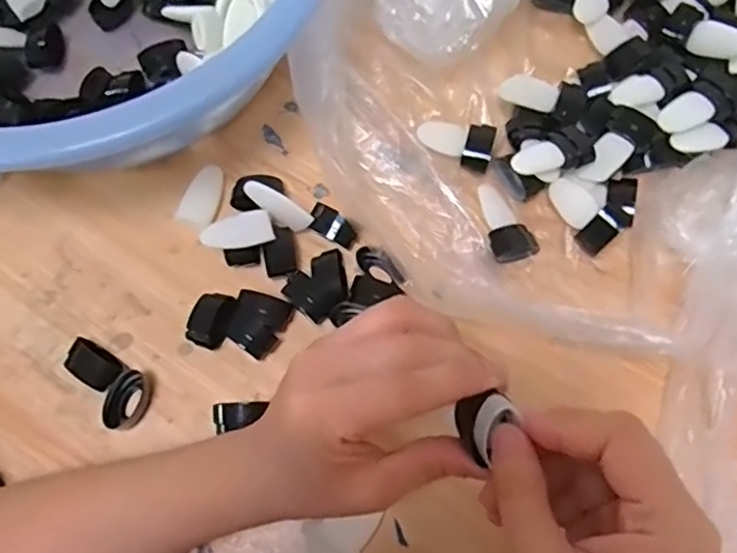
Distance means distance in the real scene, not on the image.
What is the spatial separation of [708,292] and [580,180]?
102 millimetres

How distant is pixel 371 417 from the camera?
0.241 meters

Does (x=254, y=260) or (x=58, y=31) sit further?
(x=58, y=31)

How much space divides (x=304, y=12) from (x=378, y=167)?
0.106 m

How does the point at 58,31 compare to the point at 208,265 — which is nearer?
the point at 208,265

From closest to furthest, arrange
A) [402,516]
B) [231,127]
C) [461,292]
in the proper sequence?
[402,516], [461,292], [231,127]

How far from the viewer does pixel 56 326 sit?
39.3cm

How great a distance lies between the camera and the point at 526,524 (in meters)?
0.222

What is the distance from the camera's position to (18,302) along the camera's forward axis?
1.305 ft

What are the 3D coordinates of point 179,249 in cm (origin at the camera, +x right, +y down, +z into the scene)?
(-12.3, -1.8, 40.8)

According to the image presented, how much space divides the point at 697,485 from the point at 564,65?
285 mm

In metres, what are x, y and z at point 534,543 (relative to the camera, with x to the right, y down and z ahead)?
(0.057, 0.092, 0.217)

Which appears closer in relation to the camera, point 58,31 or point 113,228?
point 113,228

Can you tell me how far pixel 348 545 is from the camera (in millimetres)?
340

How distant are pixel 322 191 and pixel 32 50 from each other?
0.773ft

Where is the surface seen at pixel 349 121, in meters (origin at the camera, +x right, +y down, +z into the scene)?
(-0.012, -0.099, 0.401)

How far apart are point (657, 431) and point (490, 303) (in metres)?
0.116

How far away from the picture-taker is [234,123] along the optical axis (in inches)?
17.23

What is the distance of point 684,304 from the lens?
35.6cm

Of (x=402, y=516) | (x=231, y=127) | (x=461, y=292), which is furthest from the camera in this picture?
(x=231, y=127)

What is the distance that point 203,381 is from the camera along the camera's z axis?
378 millimetres

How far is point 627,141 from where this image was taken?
1.298 feet
